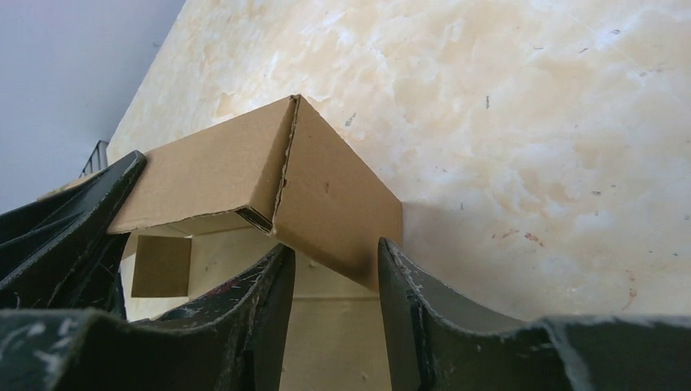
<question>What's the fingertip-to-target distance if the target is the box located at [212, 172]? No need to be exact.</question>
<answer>Close to 6 cm.</answer>
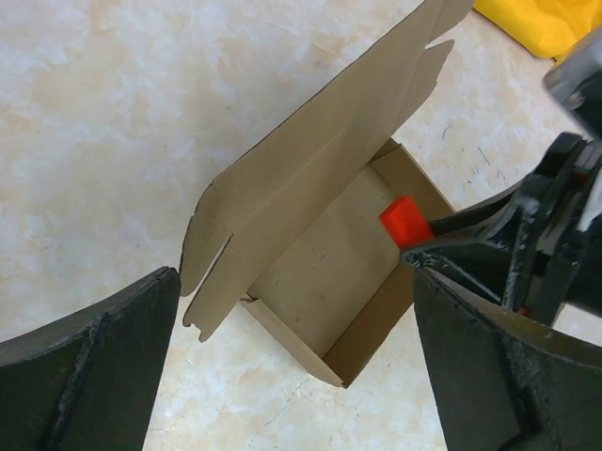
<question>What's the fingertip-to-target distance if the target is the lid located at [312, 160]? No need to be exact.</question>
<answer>Close to 9 cm.</answer>
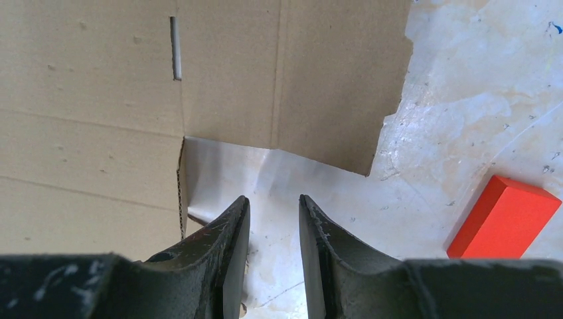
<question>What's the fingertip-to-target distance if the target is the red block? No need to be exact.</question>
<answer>Close to 11 cm.</answer>
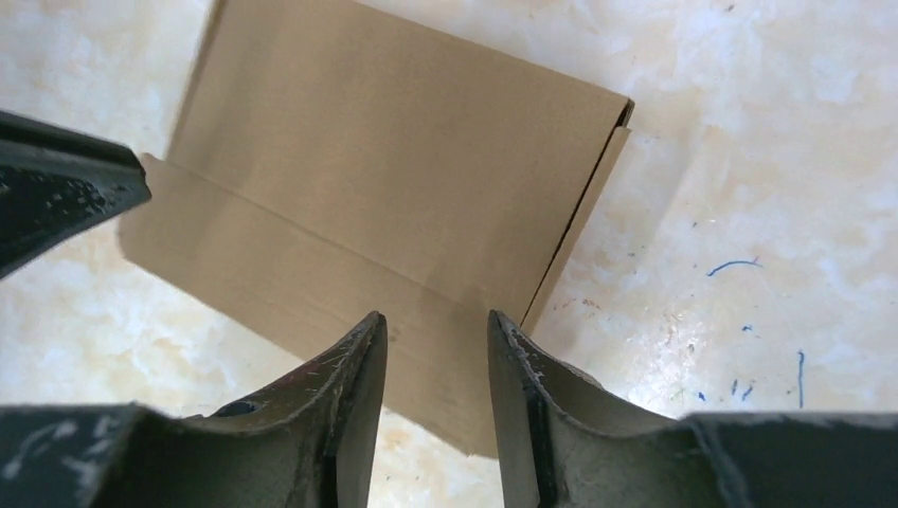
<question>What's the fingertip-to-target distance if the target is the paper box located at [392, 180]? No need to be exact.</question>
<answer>Close to 6 cm.</answer>
